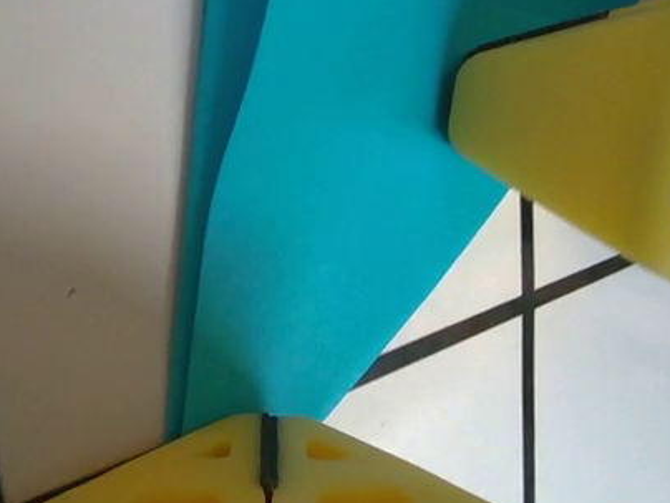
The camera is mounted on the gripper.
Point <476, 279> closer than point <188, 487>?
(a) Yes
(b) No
(b)

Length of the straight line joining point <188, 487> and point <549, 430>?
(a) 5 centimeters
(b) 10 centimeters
(b)

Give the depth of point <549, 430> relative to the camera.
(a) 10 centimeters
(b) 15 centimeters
(b)

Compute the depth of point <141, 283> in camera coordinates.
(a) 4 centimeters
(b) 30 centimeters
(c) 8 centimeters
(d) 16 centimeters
(c)

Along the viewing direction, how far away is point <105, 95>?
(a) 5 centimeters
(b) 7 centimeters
(b)

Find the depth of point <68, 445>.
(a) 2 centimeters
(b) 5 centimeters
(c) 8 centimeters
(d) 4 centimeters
(c)

